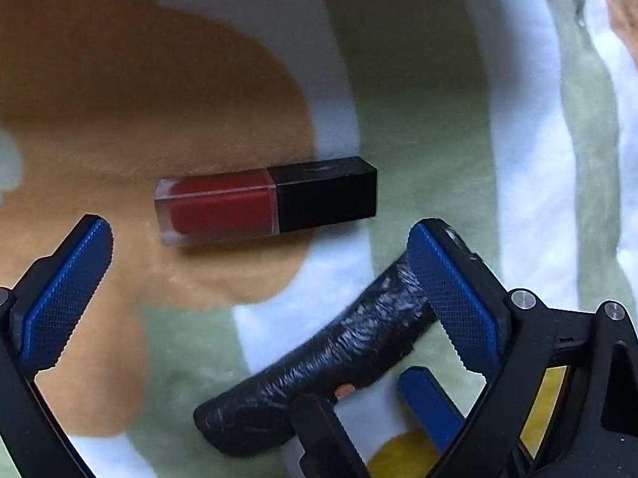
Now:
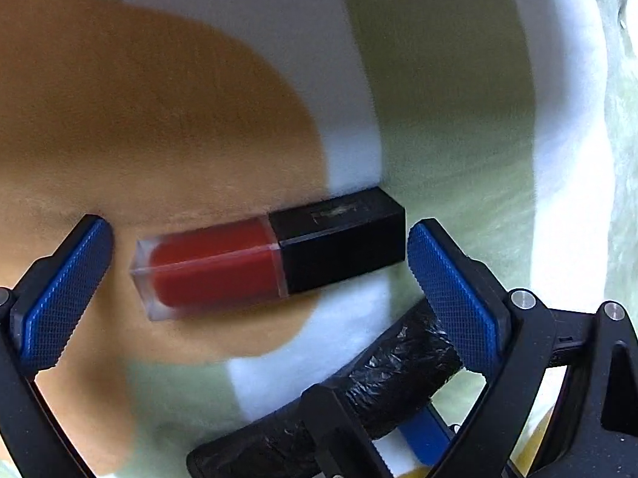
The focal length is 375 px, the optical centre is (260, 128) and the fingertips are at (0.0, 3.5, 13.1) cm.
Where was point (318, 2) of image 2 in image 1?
[306, 5]
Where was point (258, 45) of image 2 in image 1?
[261, 37]
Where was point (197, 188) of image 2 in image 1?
[213, 146]
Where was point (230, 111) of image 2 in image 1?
[239, 86]
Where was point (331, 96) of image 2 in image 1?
[316, 76]
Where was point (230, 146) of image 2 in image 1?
[239, 113]
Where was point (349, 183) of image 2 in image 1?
[332, 145]
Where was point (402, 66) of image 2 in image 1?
[372, 53]
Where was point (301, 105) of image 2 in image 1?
[293, 82]
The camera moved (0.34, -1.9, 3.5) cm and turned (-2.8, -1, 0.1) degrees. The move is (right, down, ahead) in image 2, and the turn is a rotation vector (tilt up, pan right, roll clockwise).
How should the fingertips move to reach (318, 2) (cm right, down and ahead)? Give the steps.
Match in image 1: (306, 5)
Lens distortion: too large to triangulate
Depth by eye ≈ 11.4 cm
Right of the camera ≈ 1.8 cm
Down from the camera ≈ -4.0 cm
From the fingertips = (right, down, depth) - fingertips = (1.8, -4.0, 11.4) - (0.0, 3.5, 13.1) = (1.8, -7.5, -1.7) cm
Between the fingers? no
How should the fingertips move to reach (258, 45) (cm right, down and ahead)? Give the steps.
Match in image 1: (261, 37)
Lens distortion: small
With the camera's turn undone = (261, 37) rotated by (2.8, 1, -0.1) degrees = (267, 17)
Parallax in y = 17 - 45 = -28 px
Pixels from centre = 17 - 128 = -111 px
Depth = (focal length * move down - pixels from centre * move ahead) / parallax = (375 * (-1.9) - (-111) * 3.5) / (-28) = (-712.5 - (-388.5)) / (-28) = -324 / (-28) = 11.6 cm
Right of the camera = (x - centre x) * depth / focal length = (258 - 260) * 11.6 / 375 = -0.1 cm
Down from the camera = (y - centre y) * depth / focal length = (45 - 128) * 11.6 / 375 = -2.6 cm
From the fingertips = (right, down, depth) - fingertips = (-0.1, -2.6, 11.6) - (0.0, 3.5, 13.1) = (-0.1, -6.1, -1.5) cm
Between the fingers? no
